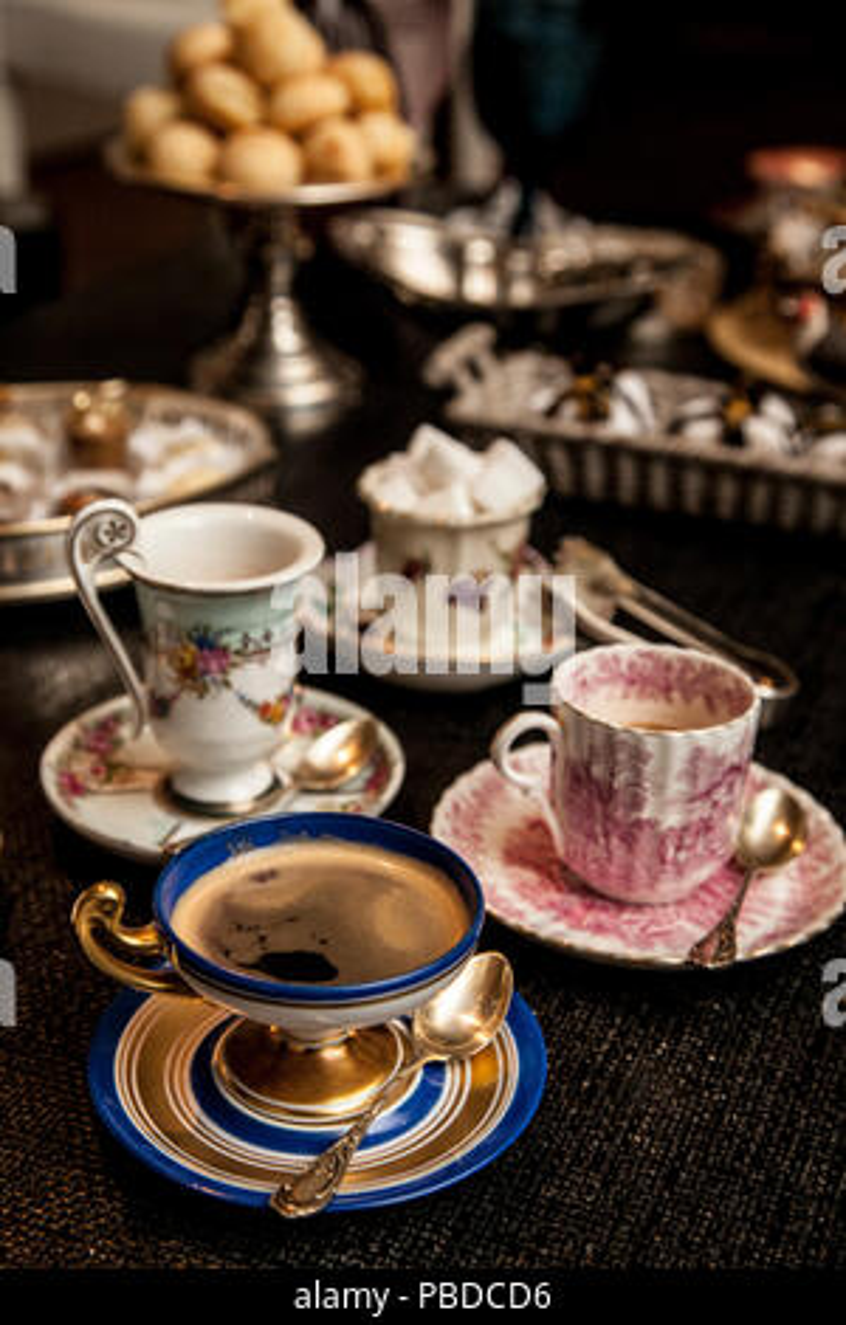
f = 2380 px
what is distance between the silver serving tray at x=520, y=263 and the silver sugar tongs at x=661, y=618 15.5in
Which of the silver footed cake stand and the point at x=108, y=553 is the camera farther from? The silver footed cake stand
does the white floral teacup at x=204, y=632 sit further than 10in away from the lens Yes
The white floral saucer at x=139, y=768 or the silver serving tray at x=520, y=263: which one is farther away from the camera? The silver serving tray
I need to know: is the blue and gold coffee cup nearer the camera than the silver sugar tongs is? Yes
how much farther is the point at x=562, y=243 compared to the point at x=827, y=635 15.2in
Quick one: depth of the point at x=579, y=398? 38.5in
